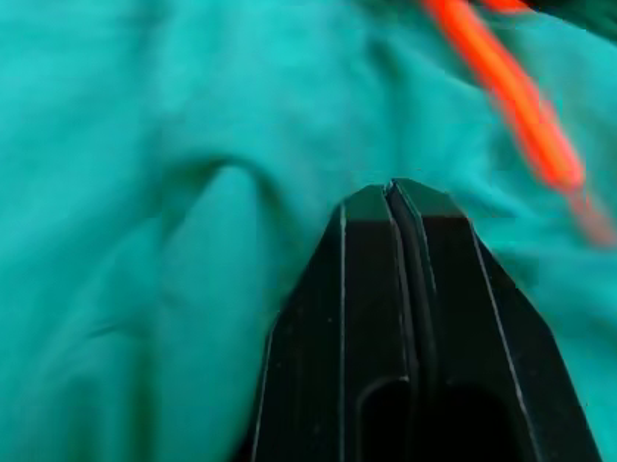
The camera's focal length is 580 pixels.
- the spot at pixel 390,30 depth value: 0.112 metres.
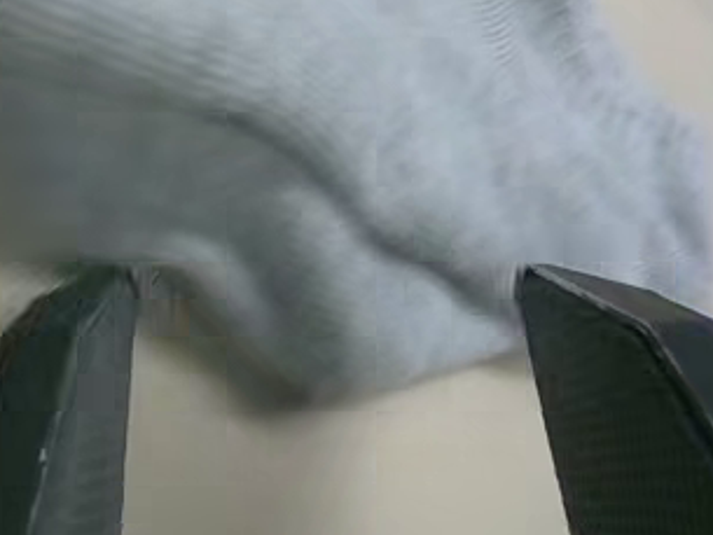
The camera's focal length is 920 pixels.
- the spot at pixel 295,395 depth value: 0.108 metres.
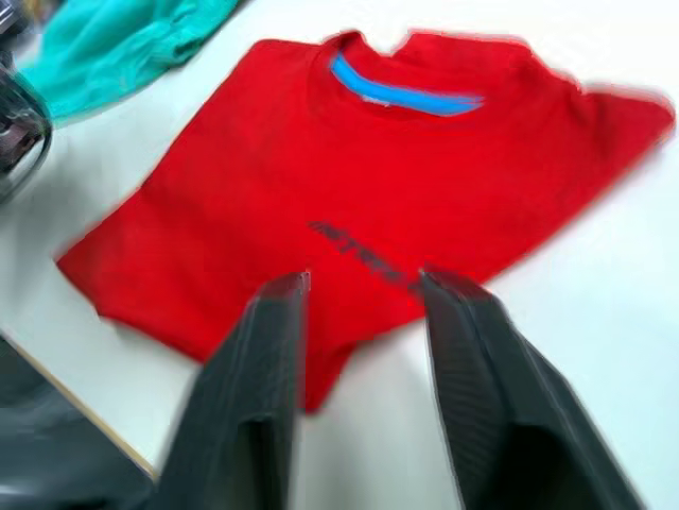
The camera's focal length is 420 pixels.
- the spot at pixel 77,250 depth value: 0.237 metres.
